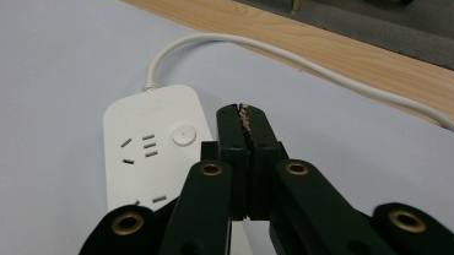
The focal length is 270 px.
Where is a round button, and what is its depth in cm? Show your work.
Pixel: (184, 133)
Edges: (173, 136), (195, 136)
Span in pixels = 195 − 173 = 22 px
Physical span ≈ 1.4 cm
Distance = focal length × physical span ÷ span in pixels = 270 × 1.4 ÷ 22 = 17.2 cm
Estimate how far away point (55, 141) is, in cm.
20.8
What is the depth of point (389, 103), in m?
0.212
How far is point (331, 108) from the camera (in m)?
0.212
